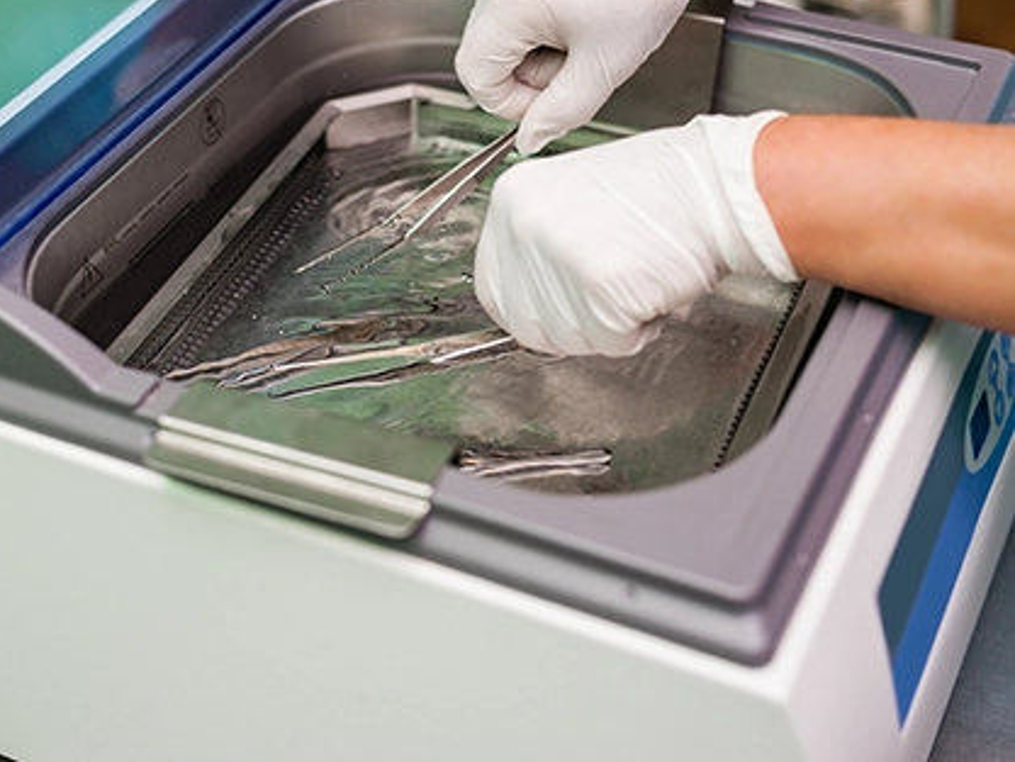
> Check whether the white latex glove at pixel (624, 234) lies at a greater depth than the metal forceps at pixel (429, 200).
No
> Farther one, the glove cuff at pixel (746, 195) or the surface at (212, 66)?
The surface at (212, 66)
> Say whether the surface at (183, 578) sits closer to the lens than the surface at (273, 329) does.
Yes
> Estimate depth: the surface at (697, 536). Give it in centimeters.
71.8 cm
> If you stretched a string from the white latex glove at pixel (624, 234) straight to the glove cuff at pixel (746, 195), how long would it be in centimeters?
4.7 cm
